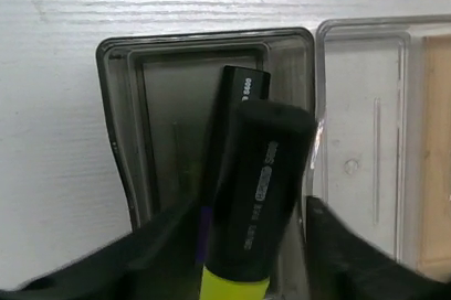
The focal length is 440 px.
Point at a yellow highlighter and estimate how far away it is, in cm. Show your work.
Location: (272, 134)
Opposite edges: (214, 205), (288, 222)
Size in pixels = √((288 − 214)² + (222 − 205)²) = 76 px
Physical size ≈ 2.4 cm
Depth = focal length × physical size / size in pixels = 440 × 2.4 / 76 = 13.9 cm
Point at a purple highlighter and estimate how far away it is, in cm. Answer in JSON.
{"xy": [241, 84], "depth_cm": 21.4}
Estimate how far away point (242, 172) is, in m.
0.131
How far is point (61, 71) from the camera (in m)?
0.209
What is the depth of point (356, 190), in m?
0.257
